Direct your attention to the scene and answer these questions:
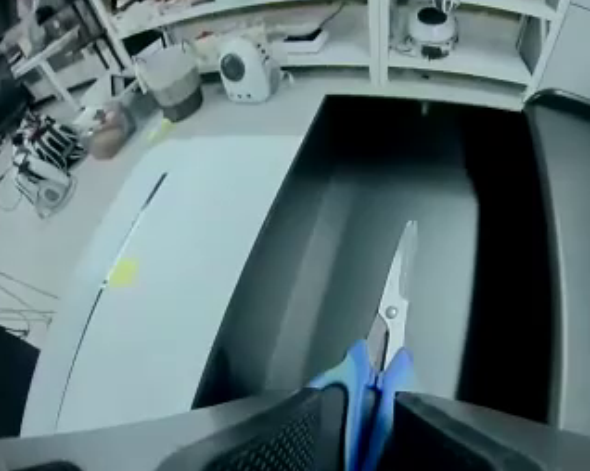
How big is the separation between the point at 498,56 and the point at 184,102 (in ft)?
7.11

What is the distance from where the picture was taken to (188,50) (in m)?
1.77

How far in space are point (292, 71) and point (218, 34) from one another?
61.6 cm

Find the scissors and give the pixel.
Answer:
(379, 369)

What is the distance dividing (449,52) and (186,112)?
1.83 metres

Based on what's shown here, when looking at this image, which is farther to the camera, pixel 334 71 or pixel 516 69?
pixel 334 71

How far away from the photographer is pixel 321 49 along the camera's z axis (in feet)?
5.68

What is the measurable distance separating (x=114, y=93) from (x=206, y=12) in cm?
99.1

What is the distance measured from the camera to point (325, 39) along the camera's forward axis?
1.73 metres

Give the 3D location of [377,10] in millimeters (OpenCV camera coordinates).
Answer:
(396, -1268, 1307)

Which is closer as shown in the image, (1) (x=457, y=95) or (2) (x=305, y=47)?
(1) (x=457, y=95)

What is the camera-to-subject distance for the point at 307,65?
1949mm

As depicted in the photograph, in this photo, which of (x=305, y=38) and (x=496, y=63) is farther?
(x=305, y=38)

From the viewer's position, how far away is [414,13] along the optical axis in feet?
4.61

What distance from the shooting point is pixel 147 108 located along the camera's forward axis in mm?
2147

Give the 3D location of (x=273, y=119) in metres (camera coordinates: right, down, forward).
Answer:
(-0.147, -0.722, 1.734)

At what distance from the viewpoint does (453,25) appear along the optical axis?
1.35m

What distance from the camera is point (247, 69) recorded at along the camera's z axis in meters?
1.66

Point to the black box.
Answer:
(318, 227)
